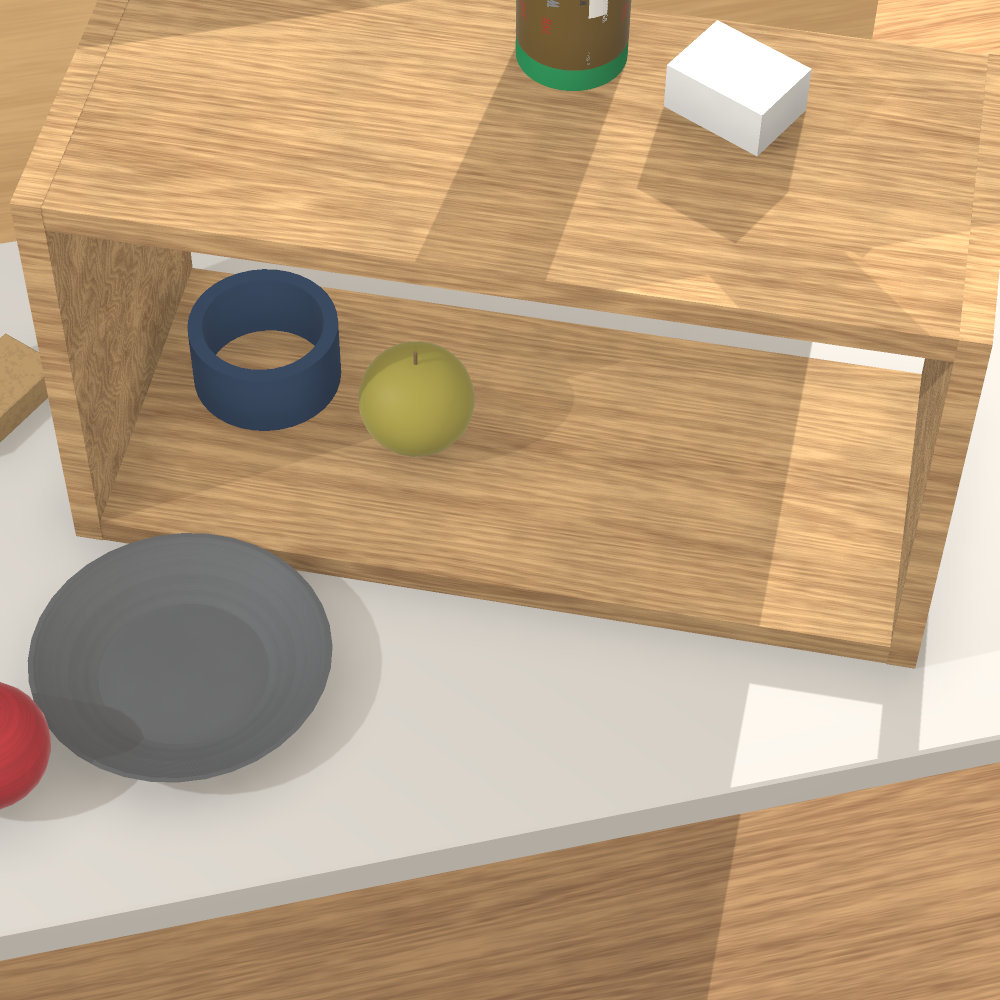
<question>Checking: how far is the plate located at [180, 657] from my camera right now?</question>
<answer>4.9 ft</answer>
<question>What depth does the camera see the spot at pixel [61, 223] at?</question>
<answer>4.4 ft</answer>
<question>With the block located at [737, 87] as zero, what's the depth of the spot at pixel [559, 431]?</question>
<answer>0.8 ft</answer>
<question>Please tell me whether the spot at pixel [277, 912] or the spot at pixel [159, 541] is farther from the camera.</question>
<answer>the spot at pixel [277, 912]</answer>
<question>How far back from the lens is the spot at pixel [435, 86]?</question>
<answer>4.6 ft</answer>
<question>Kindly provide the distance between the plate located at [180, 657] and the spot at pixel [278, 163].</question>
<answer>1.0 ft</answer>
<question>Judge whether the spot at pixel [442, 204] lies more than 7 ft away from the camera.</question>
<answer>no</answer>
